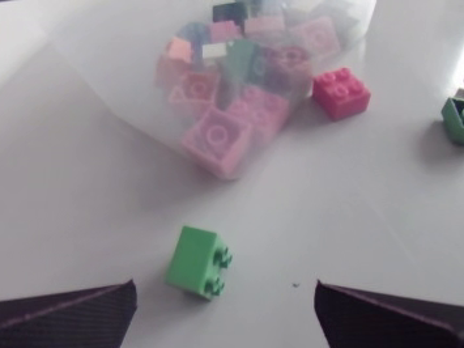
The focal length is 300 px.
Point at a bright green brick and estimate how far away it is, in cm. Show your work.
Position in the image: (203, 255)
Opposite edges: (190, 292), (212, 232)
Span in the image = sqrt((212 - 190)^2 + (292 - 232)^2) = 64 px
Actual span ≈ 3.2 cm
Depth = focal length * actual span / span in the image = 300 * 3.2 / 64 = 15.0 cm
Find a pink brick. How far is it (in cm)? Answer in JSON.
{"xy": [339, 92], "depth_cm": 18.3}
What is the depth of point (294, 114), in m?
0.205
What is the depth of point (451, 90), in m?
0.195
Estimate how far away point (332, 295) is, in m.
0.098
